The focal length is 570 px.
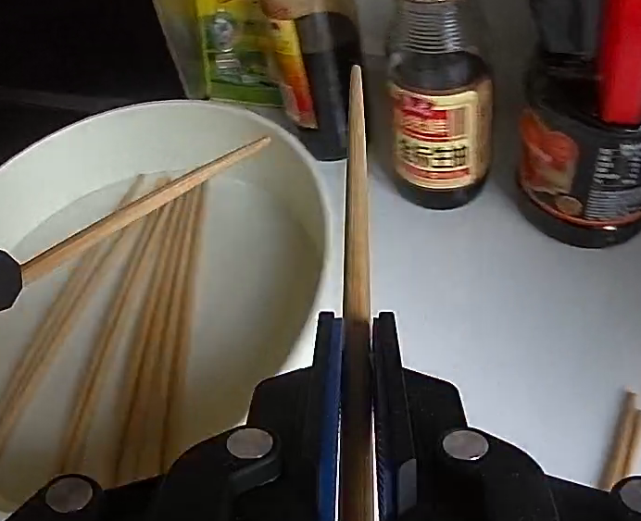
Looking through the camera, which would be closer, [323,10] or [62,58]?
[323,10]

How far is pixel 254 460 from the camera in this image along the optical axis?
3.06 inches

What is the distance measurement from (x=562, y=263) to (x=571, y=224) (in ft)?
0.086

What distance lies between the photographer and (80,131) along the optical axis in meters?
0.389

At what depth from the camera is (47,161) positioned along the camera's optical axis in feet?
1.281

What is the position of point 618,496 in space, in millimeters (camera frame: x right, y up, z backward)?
(41, -35, -68)

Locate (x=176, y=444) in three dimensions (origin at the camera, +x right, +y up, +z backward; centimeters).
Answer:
(-7.5, -9.6, -27.8)

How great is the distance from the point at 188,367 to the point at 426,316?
141mm

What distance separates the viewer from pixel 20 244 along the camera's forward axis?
0.398 meters

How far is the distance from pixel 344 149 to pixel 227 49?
15.3cm

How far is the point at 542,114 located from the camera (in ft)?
0.968

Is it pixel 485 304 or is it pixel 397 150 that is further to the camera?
pixel 397 150

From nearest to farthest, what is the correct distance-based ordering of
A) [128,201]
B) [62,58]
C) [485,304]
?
[485,304]
[128,201]
[62,58]

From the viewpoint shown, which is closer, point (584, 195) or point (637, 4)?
point (637, 4)

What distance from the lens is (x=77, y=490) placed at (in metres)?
0.071

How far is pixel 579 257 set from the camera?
0.339m

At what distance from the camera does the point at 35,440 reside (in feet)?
0.952

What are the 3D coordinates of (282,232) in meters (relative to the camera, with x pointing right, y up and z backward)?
(-0.024, 0.017, -0.362)

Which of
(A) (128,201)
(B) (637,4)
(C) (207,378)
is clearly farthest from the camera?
(A) (128,201)

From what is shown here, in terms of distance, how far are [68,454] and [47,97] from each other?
458 millimetres

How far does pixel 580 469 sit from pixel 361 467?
0.216 metres

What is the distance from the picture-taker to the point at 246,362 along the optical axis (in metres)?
0.306

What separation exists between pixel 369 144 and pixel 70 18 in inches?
12.27
